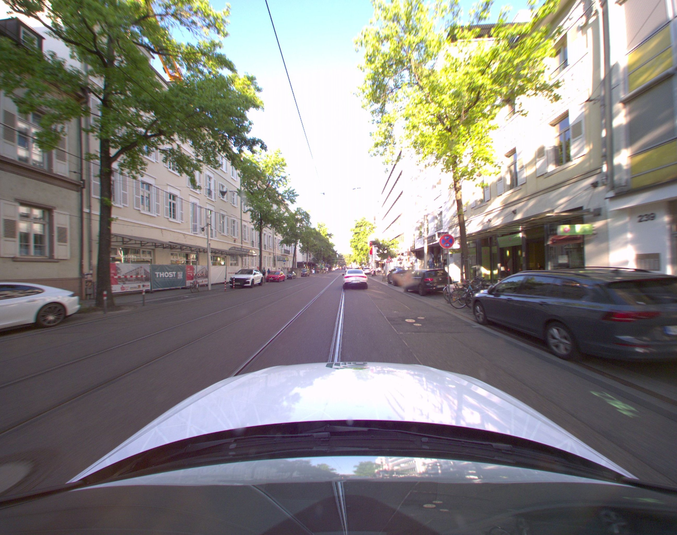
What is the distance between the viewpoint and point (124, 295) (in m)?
15.7

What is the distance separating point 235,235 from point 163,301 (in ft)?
67.6

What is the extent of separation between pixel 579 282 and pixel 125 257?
21.8m

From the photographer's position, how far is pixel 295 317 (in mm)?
7884

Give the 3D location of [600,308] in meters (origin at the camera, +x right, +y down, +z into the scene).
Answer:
(3.72, 0.60, 3.66)

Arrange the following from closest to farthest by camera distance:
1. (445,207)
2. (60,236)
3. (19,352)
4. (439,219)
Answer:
(19,352), (60,236), (445,207), (439,219)

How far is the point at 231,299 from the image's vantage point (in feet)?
43.8

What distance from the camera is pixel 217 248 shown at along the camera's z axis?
2798 centimetres

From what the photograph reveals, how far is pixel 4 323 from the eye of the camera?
21.6 ft

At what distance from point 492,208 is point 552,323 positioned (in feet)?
41.4

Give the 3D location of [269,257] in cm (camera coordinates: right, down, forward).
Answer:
(-1354, -152, 4638)

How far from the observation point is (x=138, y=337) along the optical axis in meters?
5.87

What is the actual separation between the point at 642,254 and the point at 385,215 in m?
50.4

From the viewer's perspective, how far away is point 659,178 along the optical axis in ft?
23.2

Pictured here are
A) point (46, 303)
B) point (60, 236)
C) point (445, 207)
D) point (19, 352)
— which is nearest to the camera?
point (19, 352)

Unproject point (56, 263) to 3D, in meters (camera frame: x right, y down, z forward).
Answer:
(-14.08, -0.11, 12.43)

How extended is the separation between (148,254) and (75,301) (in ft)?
38.8

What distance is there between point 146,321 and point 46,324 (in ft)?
8.81

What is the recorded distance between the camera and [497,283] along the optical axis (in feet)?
20.9

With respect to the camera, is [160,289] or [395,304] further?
[160,289]

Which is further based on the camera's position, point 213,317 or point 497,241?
point 497,241

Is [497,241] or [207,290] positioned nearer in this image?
[497,241]

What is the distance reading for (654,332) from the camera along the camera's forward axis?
3369 millimetres
